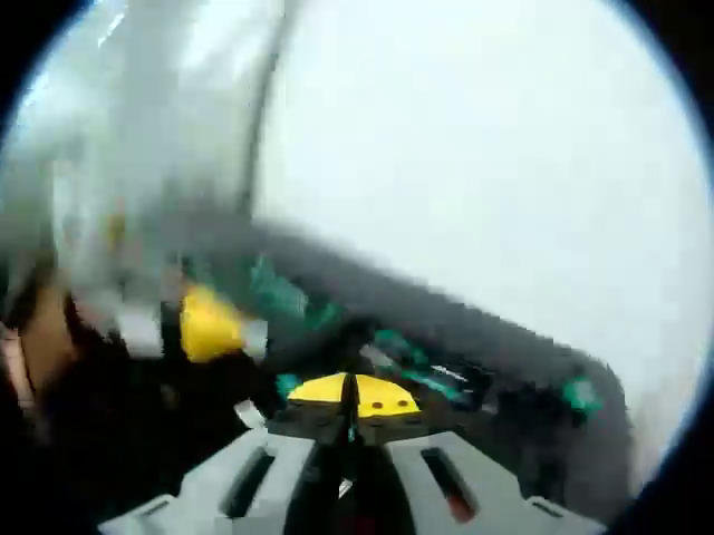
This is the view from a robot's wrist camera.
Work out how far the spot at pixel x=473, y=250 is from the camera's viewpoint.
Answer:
41 centimetres from the camera.
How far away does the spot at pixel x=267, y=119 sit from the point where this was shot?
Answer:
Looks like 71 centimetres.
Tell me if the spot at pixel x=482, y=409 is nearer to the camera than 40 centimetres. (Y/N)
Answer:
Y
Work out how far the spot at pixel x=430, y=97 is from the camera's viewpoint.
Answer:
That's 36 centimetres.
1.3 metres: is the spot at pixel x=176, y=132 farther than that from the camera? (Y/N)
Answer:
N
